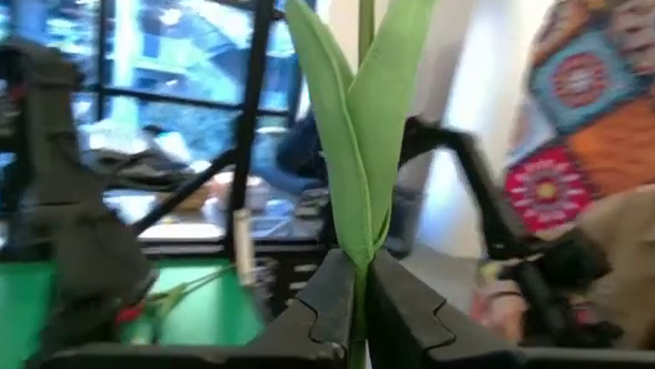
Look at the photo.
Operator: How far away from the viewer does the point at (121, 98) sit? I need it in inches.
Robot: Around 124.7in.
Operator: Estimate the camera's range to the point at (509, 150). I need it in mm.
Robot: Around 1933mm.
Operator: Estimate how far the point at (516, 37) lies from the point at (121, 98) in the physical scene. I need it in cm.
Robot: Around 307.4cm.
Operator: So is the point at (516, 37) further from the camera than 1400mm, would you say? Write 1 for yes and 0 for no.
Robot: 1
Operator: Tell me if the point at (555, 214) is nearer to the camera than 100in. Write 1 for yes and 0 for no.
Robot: 1
